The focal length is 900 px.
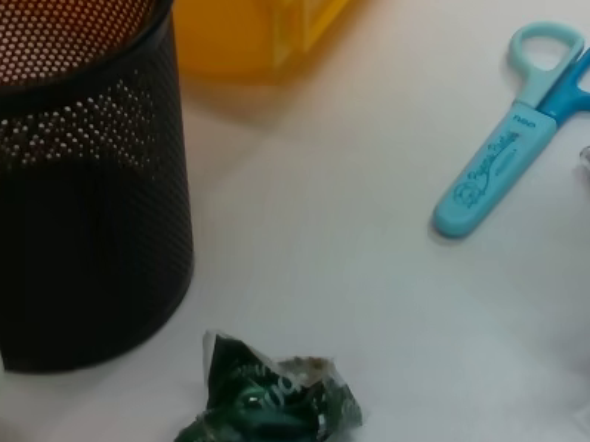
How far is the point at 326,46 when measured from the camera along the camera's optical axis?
0.368 metres

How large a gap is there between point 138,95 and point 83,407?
0.317 feet

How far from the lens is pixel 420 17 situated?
1.260 ft

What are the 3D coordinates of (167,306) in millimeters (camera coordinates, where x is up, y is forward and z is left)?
(-26, 272, 38)

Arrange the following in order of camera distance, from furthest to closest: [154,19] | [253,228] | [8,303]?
[253,228] > [8,303] > [154,19]

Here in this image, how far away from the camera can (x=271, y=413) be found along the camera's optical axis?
0.228 m

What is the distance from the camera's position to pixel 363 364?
0.267 m

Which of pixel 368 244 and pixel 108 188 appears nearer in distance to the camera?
pixel 108 188

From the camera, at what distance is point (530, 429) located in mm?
254

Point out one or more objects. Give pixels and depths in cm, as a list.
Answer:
- blue scissors [527, 119]: 33.1 cm

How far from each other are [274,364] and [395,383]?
0.043m

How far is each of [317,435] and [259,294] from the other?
67mm

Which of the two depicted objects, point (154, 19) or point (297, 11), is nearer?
point (154, 19)

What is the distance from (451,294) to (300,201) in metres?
0.062

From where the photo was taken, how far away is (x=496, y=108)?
0.347m

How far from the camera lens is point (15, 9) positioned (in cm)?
25.6

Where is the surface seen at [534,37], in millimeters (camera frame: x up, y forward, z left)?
(77, 376, -100)

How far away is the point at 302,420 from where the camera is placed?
9.01 inches
